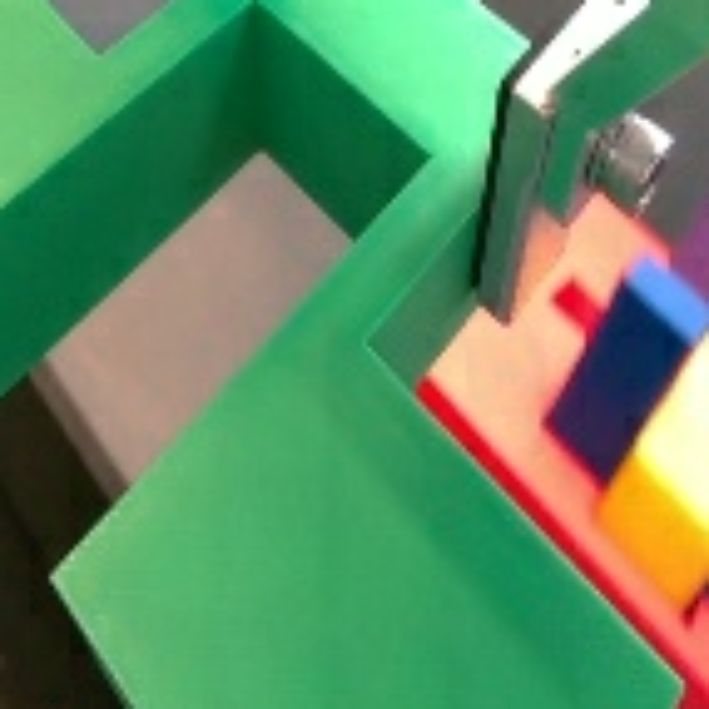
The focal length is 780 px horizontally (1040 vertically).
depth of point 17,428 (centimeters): 23.0
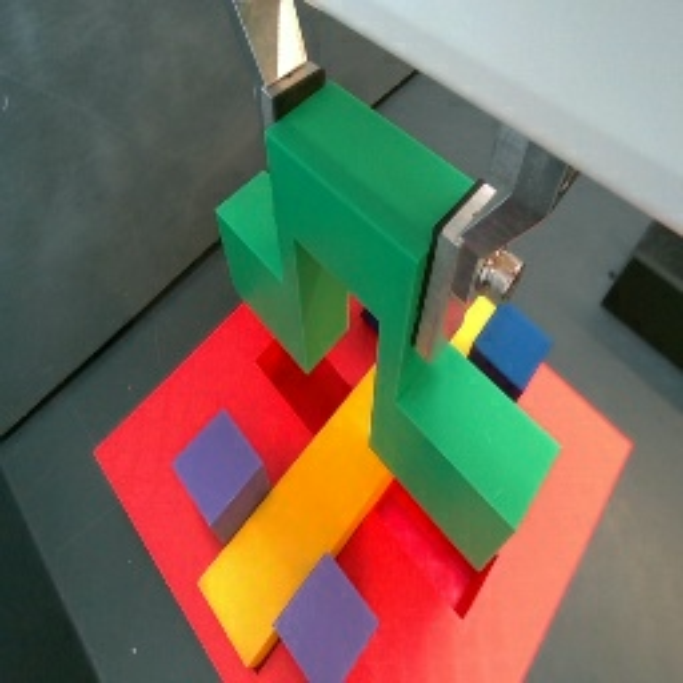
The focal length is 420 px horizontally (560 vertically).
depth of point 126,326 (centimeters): 34.5
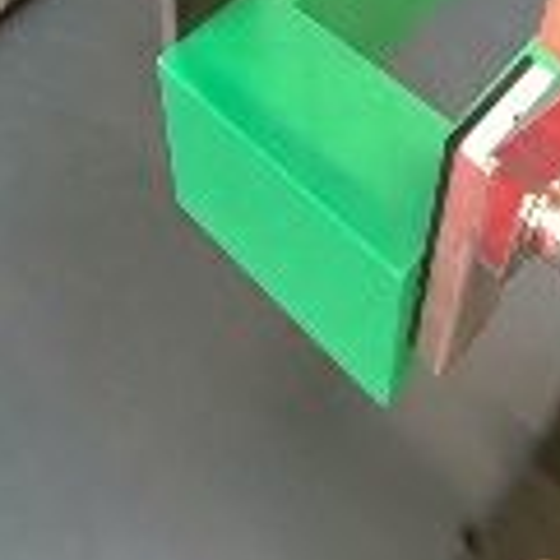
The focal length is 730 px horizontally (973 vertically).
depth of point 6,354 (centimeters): 26.5
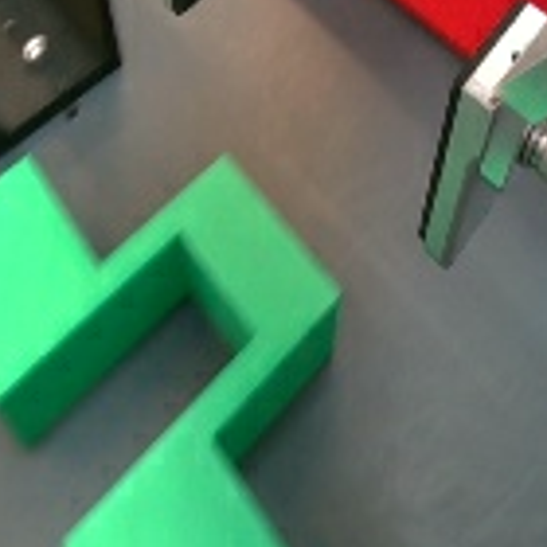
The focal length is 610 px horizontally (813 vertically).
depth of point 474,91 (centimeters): 10.8
